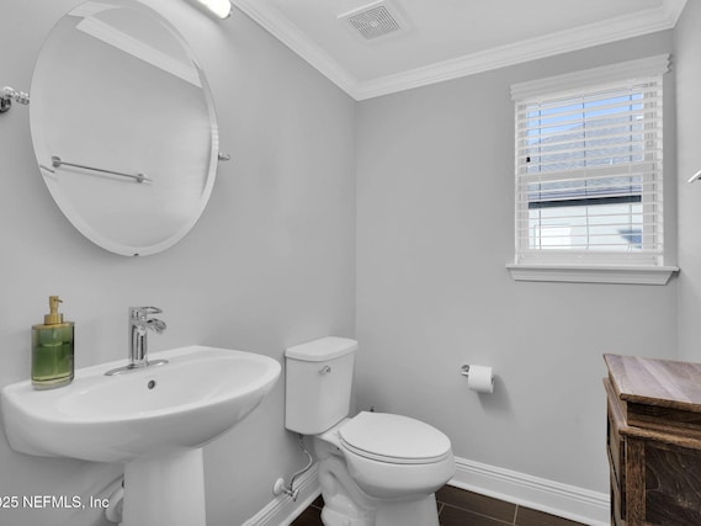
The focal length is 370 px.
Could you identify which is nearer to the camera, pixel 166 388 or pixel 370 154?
pixel 166 388

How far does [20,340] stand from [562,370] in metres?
2.06

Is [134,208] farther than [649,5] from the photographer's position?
No

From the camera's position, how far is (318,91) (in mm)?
2047

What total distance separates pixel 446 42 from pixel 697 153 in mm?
1210

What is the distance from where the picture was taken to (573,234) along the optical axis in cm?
180

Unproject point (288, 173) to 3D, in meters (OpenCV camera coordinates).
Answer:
(-0.30, -0.44, 1.82)

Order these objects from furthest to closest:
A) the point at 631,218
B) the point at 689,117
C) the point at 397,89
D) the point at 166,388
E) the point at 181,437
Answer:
the point at 397,89 > the point at 631,218 > the point at 689,117 > the point at 166,388 > the point at 181,437

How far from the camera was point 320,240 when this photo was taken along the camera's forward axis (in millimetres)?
2051

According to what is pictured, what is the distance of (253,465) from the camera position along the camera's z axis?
158 centimetres

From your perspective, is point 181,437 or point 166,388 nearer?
point 181,437

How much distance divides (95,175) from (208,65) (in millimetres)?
634

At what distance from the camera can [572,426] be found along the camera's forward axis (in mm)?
1749

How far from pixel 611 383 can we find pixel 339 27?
1.83 metres

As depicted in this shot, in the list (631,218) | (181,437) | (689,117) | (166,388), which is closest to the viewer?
(181,437)

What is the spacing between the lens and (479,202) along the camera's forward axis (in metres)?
1.99

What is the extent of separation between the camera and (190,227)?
132cm

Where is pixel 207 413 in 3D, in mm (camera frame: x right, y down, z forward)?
(-311, 329, 827)

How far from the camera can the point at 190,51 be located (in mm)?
1314

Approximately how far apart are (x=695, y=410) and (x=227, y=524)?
1567mm

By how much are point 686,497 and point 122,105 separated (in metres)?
1.72

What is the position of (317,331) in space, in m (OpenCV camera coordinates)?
(-0.17, 0.37, 2.00)

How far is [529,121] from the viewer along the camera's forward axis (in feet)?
6.22
